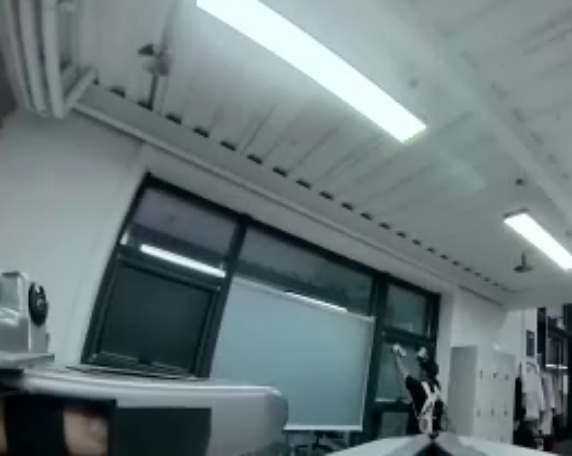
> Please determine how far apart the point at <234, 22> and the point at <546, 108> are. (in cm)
162.2 centimeters.
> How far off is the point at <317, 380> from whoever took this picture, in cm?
303.4 centimeters.
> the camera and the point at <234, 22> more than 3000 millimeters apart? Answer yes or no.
No.
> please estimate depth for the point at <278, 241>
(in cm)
332.7 centimeters.
